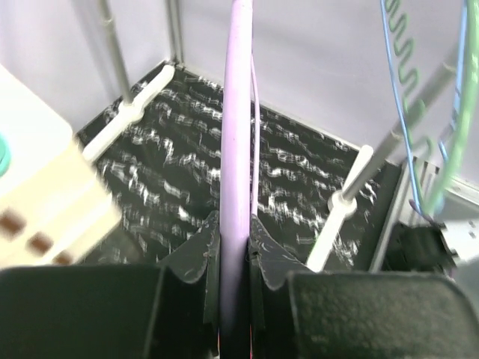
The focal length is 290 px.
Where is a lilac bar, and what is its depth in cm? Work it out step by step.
Pixel: (235, 213)
Endpoints: (221, 178), (249, 179)
Apparent size = sqrt((249 - 221)**2 + (179 - 178)**2) = 28 px
True size ~ 1.2 cm
Distance from the camera = focal length * true size / apparent size = 290 * 1.2 / 28 = 12.4 cm
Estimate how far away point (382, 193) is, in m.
0.700
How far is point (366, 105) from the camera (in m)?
0.716
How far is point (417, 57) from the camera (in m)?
0.580
